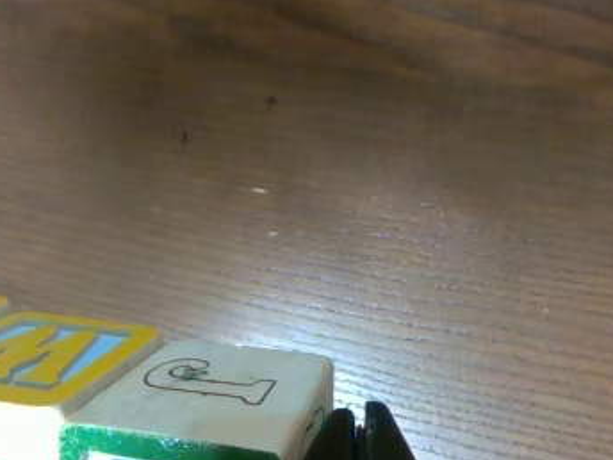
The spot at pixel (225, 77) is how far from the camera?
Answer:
approximately 232 mm
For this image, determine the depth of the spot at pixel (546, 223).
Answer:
approximately 205 mm
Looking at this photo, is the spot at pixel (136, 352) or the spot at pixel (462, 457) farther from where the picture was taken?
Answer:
the spot at pixel (462, 457)
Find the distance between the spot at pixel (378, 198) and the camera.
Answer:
approximately 219 mm
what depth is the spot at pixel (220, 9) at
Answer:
approximately 232 mm
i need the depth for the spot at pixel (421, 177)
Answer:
approximately 215 mm
